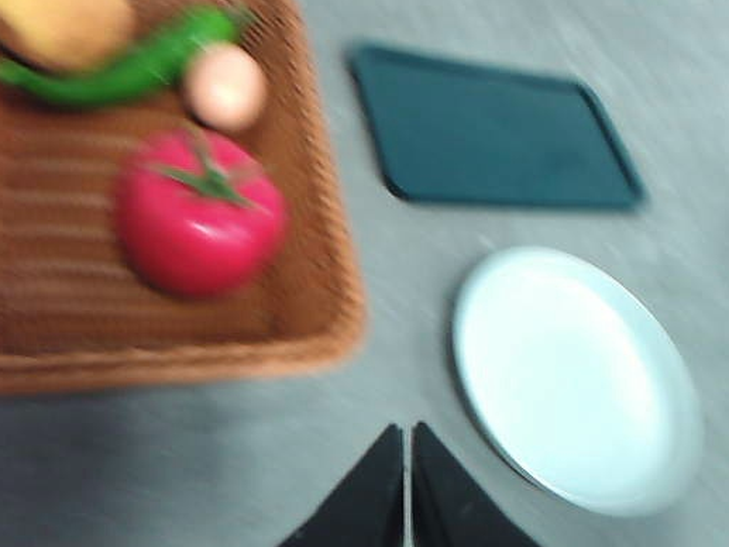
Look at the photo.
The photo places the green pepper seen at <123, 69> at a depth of 0.391m.
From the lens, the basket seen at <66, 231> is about 0.352m away.
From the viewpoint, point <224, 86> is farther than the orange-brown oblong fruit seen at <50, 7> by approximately 0.055m.
